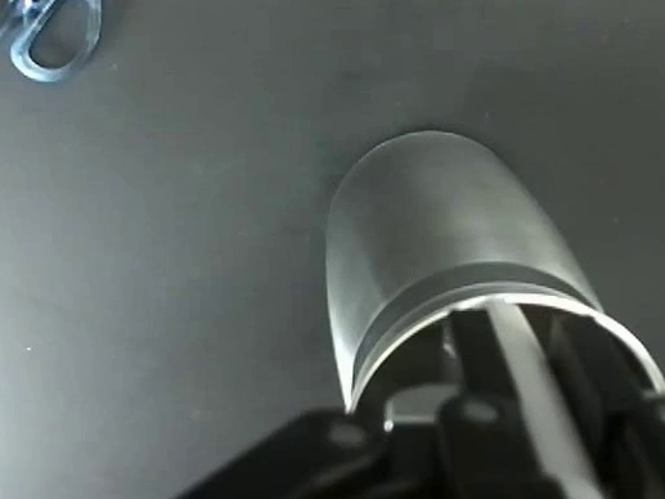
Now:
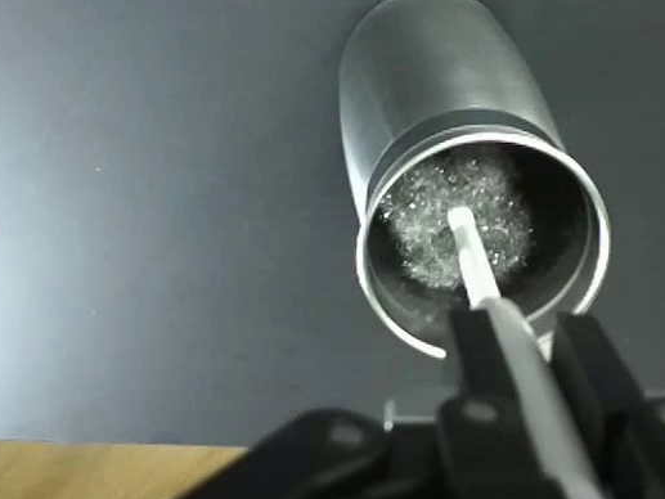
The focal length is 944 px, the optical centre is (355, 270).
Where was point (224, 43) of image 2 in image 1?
[176, 213]
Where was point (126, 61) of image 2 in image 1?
[65, 230]
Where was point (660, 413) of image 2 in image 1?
on the gripper
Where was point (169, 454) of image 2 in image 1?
out of view
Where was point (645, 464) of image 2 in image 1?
on the gripper
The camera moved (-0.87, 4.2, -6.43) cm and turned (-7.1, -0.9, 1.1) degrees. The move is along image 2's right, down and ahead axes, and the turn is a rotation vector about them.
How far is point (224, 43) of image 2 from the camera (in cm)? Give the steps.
Match in image 1: (176, 213)
Lens distortion: small
Without the rotation = (176, 213) rotated by (7.1, 0.9, -1.1) degrees = (187, 98)
Disparity in y = 98 - 43 = 55 px
Pixels from centre = 98 - 270 = -172 px
Depth = (focal length * move down - pixels from centre * move ahead) / disparity = (944 * 4.2 - (-172) * (-6.43)) / 55 = (3964.8 - 1105.96) / 55 = 2858.84 / 55 = 52.0 cm
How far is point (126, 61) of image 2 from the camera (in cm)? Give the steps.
Match in image 1: (65, 230)
Lens distortion: small
Without the rotation = (65, 230) rotated by (7.1, 0.9, -1.1) degrees = (76, 118)
Disparity in y = 118 - 61 = 57 px
Pixels from centre = 118 - 270 = -152 px
Depth = (focal length * move down - pixels from centre * move ahead) / disparity = (944 * 4.2 - (-152) * (-6.43)) / 57 = (3964.8 - 977.36) / 57 = 2987.44 / 57 = 52.4 cm
